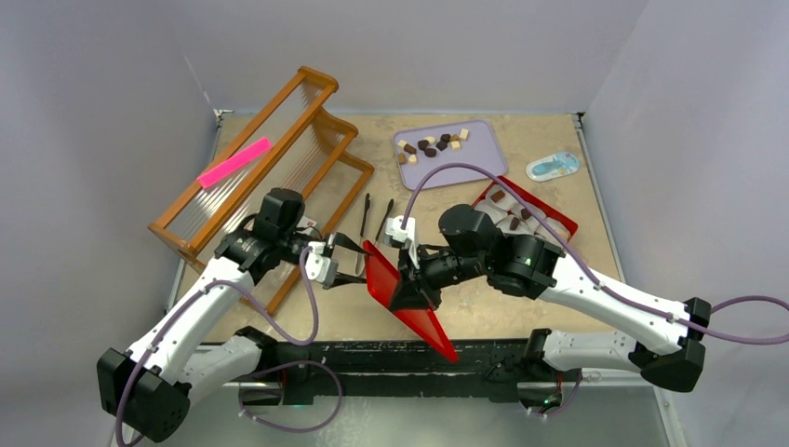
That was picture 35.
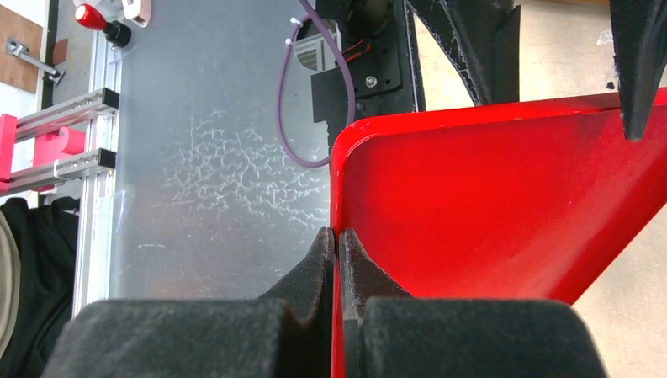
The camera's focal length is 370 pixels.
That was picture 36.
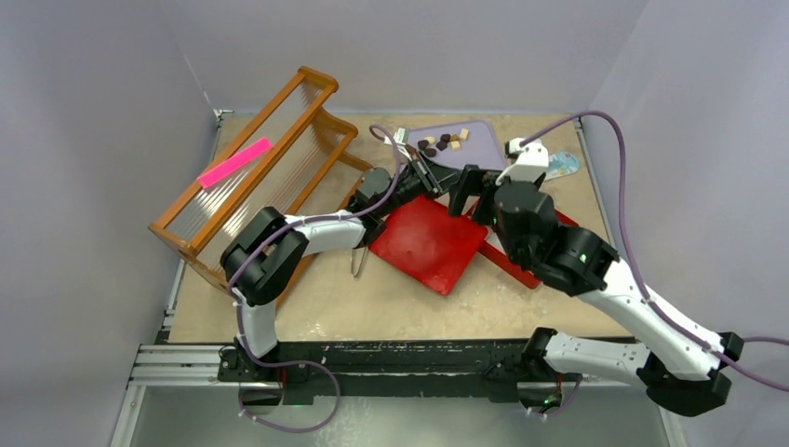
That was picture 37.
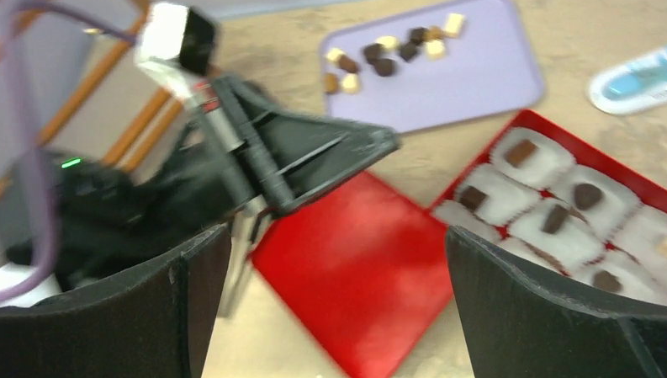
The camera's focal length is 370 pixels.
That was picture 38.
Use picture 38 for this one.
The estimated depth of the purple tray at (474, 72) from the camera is 53.2 centimetres.
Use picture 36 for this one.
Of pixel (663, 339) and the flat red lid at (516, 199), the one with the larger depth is pixel (663, 339).
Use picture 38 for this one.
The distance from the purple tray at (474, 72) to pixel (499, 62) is 3.7 centimetres.
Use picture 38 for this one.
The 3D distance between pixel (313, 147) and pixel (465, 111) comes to 34.7 centimetres.
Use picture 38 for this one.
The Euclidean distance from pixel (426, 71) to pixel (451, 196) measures 21.0 centimetres.
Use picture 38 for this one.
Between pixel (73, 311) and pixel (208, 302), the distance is 6.1 centimetres.
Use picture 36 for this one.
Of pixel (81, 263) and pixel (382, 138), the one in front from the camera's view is pixel (382, 138).
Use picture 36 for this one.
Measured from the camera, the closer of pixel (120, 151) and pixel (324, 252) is pixel (324, 252).
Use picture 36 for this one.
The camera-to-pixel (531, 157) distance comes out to 15.4 centimetres.
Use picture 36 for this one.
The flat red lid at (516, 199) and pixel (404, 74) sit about 29.0 centimetres from each other.
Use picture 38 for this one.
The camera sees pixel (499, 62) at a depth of 52.8 centimetres.
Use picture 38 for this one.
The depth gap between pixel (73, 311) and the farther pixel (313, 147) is 17.8 centimetres.
